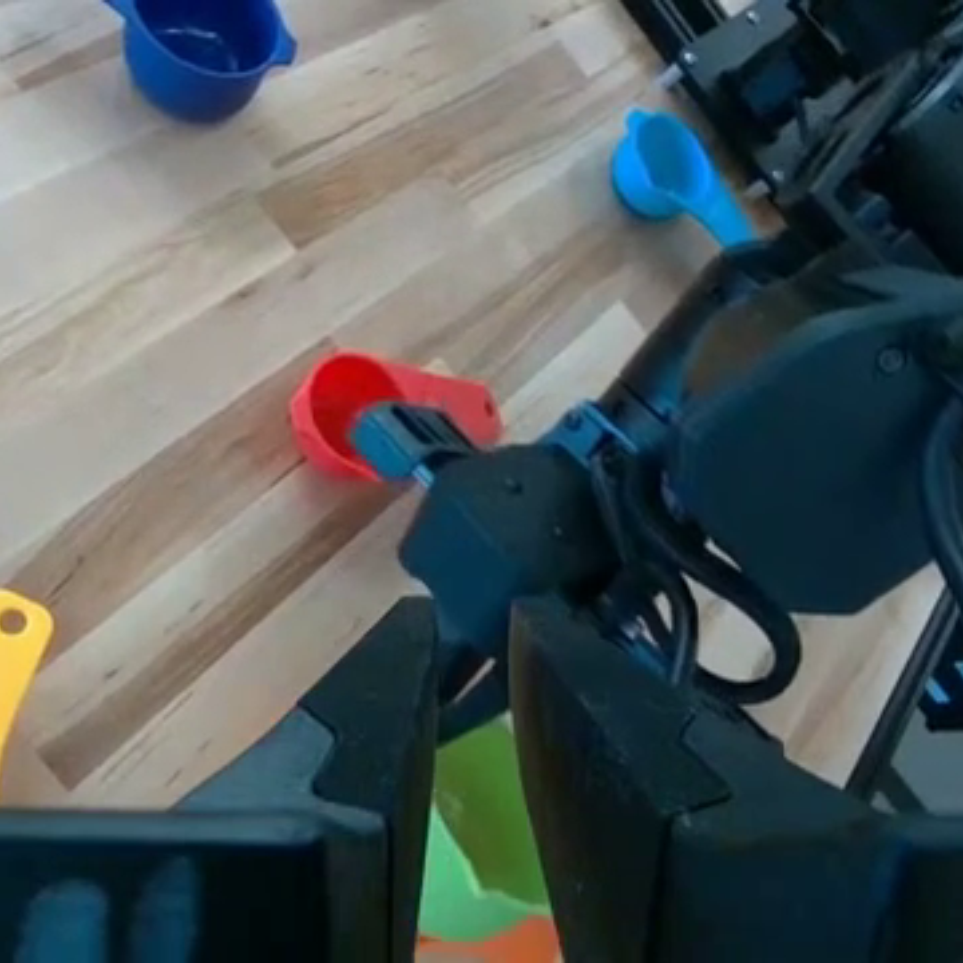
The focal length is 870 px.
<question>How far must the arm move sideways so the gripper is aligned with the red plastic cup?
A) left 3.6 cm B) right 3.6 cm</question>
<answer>A) left 3.6 cm</answer>
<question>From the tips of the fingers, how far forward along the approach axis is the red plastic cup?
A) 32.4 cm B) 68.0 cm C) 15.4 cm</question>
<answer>A) 32.4 cm</answer>
